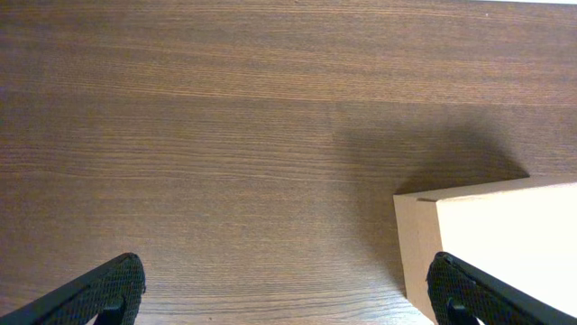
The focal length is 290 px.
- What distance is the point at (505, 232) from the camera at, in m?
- Maybe 0.275m.
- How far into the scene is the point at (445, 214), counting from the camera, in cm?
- Roughly 27.3cm.
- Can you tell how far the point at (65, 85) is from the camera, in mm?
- About 366mm from the camera.
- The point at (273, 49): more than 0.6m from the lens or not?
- No.
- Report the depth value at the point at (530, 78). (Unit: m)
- Its depth is about 0.401m.
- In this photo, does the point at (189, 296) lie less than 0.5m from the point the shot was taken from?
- Yes.
